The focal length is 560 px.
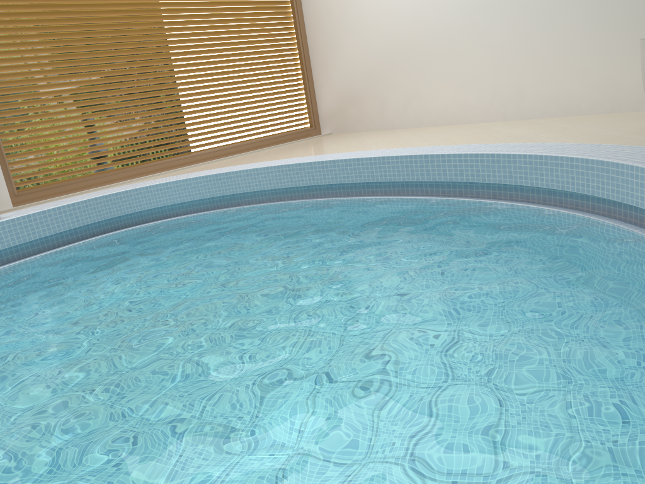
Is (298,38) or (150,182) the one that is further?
(298,38)

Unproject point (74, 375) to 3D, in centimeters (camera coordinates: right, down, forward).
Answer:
(-95, 51, 215)

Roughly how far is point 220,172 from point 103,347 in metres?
2.75

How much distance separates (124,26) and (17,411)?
5.41 metres

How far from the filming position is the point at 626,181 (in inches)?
108

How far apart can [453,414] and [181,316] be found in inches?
57.8

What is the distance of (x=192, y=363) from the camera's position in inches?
82.2

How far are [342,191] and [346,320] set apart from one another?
2.61 m

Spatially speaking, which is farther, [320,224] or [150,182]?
[150,182]

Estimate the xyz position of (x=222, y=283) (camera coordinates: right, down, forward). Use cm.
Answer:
(-53, 22, 297)

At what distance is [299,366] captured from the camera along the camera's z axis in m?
1.94

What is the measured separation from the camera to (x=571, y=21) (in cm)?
534

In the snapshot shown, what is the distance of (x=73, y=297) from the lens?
3143 millimetres

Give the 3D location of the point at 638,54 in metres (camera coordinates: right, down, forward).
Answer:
(2.84, -1.69, 5.03)

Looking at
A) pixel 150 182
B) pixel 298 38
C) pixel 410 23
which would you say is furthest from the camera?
pixel 298 38

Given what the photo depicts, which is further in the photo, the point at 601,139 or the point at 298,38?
the point at 298,38

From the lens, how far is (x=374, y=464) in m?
1.38

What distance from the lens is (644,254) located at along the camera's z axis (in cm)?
244

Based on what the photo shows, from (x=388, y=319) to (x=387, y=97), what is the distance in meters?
5.41

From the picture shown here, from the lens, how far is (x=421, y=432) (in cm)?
148

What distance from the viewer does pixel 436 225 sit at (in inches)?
134

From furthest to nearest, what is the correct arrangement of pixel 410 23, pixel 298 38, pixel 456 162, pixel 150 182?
1. pixel 298 38
2. pixel 410 23
3. pixel 150 182
4. pixel 456 162

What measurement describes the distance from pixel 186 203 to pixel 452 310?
11.1 ft
